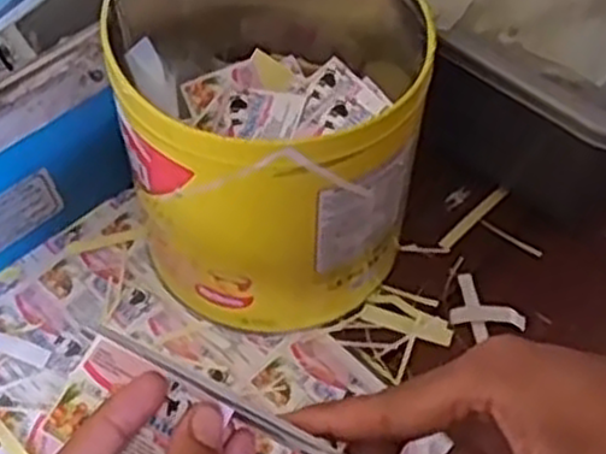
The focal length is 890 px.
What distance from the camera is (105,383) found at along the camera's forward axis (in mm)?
355

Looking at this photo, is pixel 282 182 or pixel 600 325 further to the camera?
pixel 600 325

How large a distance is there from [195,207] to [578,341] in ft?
0.74

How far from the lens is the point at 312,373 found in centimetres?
46.8

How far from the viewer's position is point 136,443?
0.34 m

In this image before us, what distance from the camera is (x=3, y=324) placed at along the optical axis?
19.31 inches

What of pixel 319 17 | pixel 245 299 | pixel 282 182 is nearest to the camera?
pixel 282 182

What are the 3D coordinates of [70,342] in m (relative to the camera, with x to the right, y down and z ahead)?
(-0.128, 0.064, 0.486)

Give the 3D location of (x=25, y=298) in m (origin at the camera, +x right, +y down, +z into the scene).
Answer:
(-0.158, 0.040, 0.501)

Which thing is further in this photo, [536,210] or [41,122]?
[536,210]

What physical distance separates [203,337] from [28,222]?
0.396 feet

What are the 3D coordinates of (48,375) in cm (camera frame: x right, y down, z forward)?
(-13.6, 7.9, 47.4)

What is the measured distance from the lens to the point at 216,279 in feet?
1.47

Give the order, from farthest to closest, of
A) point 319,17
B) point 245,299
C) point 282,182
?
point 319,17 > point 245,299 > point 282,182

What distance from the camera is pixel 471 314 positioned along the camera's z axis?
0.49 metres

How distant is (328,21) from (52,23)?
19.6 cm

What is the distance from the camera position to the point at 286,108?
46.6 cm

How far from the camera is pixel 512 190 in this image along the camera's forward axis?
526 mm

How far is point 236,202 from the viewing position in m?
0.39

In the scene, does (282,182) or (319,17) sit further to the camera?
(319,17)

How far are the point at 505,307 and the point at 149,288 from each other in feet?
0.64

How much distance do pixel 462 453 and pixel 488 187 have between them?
21.4 centimetres

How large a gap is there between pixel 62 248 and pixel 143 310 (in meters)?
0.07
